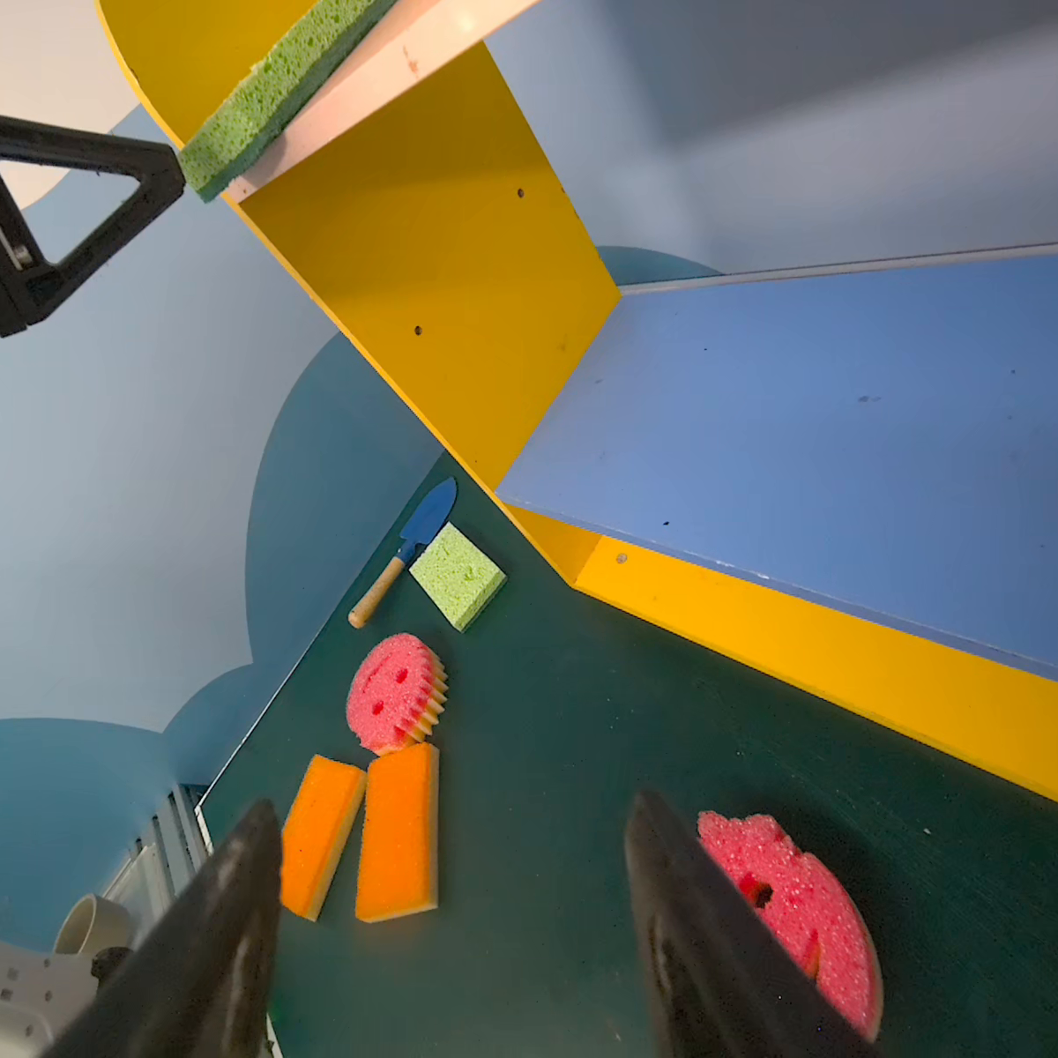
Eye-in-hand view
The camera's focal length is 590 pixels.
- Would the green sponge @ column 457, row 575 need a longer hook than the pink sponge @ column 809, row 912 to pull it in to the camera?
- yes
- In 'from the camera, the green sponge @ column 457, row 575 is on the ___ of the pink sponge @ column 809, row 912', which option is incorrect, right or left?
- right
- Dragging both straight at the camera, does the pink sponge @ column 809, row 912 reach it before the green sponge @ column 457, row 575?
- yes
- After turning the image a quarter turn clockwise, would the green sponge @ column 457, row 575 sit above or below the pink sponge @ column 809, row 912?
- above
